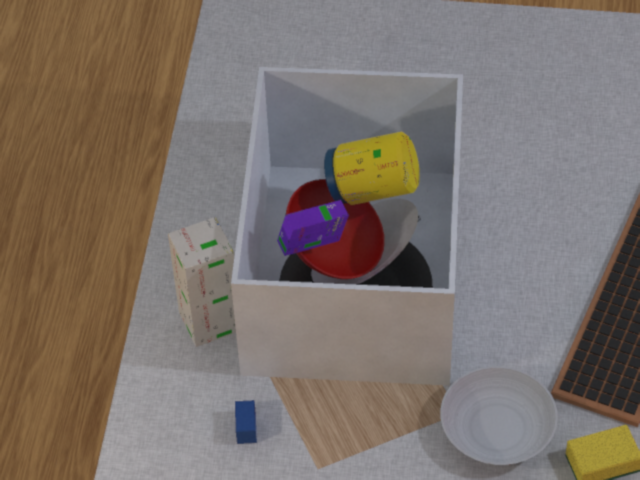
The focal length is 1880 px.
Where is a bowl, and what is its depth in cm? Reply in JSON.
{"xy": [499, 415], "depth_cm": 264.6}
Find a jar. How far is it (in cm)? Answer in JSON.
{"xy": [372, 169], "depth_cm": 265.9}
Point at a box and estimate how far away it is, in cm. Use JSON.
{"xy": [312, 227], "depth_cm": 261.5}
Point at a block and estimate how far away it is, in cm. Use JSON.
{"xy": [245, 422], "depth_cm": 261.5}
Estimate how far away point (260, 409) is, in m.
2.67
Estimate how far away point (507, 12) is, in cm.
314.3
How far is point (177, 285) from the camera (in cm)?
270.4
